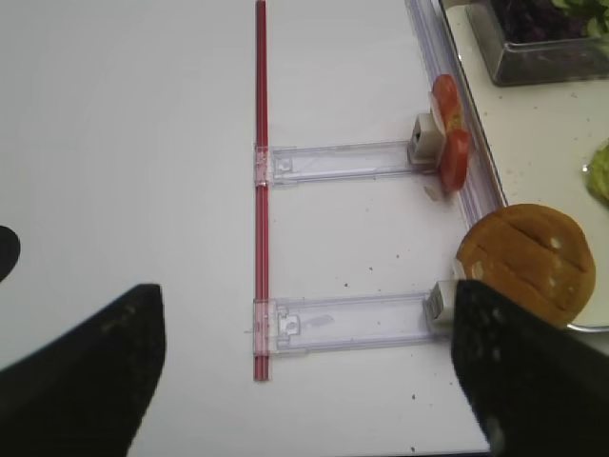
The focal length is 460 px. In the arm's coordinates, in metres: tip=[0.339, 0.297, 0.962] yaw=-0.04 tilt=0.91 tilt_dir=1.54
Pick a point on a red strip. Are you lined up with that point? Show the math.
Red strip: at (261, 361)
Going straight down, the gripper lands at: (310, 416)
Gap right in the image: about -0.032 m
Gap up in the image: about 0.035 m
Image right, in the arm's axes = (cos(yaw), sin(yaw)) = (cos(-0.04), sin(-0.04)) = (0.999, -0.040)
Image up, in the arm's axes = (-sin(yaw), cos(yaw)) = (0.040, 0.999)
Move = gap right * image right + gap up * image up = -0.032 * (0.999, -0.040) + 0.035 * (0.040, 0.999) = (-0.031, 0.036) m
Goal = tip + move = (0.339, 0.297) + (-0.031, 0.036) = (0.308, 0.333) m
Distance to move = sqrt((-0.031)^2 + 0.036^2) = 0.048 m
Lined up (within 0.02 m)? 0.048 >= 0.02, so no
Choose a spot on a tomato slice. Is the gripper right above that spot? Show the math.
Tomato slice: at (453, 162)
Going straight down, the gripper lands at: (310, 416)
Gap right in the image: about 0.107 m
Gap up in the image: about 0.162 m
Image right, in the arm's axes = (cos(yaw), sin(yaw)) = (cos(-0.04), sin(-0.04)) = (0.999, -0.040)
Image up, in the arm's axes = (-sin(yaw), cos(yaw)) = (0.040, 0.999)
Move = gap right * image right + gap up * image up = 0.107 * (0.999, -0.040) + 0.162 * (0.040, 0.999) = (0.113, 0.158) m
Goal = tip + move = (0.339, 0.297) + (0.113, 0.158) = (0.452, 0.455) m
Distance to move = sqrt(0.113^2 + 0.158^2) = 0.194 m
Lined up (within 0.02 m)? 0.194 >= 0.02, so no
